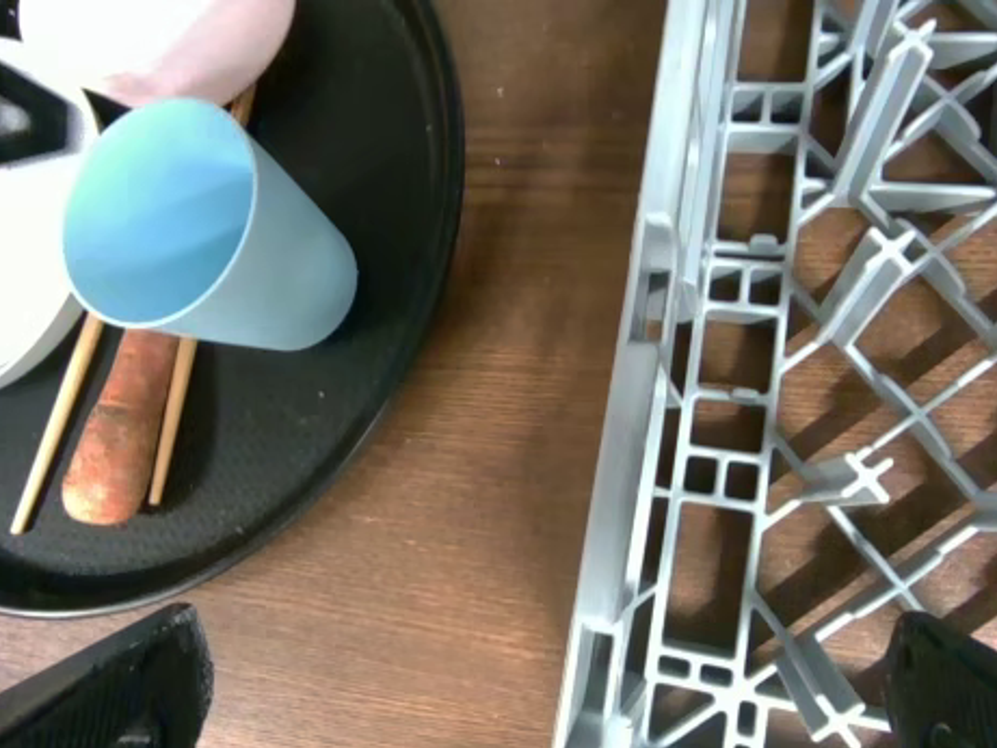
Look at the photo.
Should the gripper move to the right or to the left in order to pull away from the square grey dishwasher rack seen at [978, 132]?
left
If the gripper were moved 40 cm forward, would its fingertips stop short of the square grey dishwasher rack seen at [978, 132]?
no
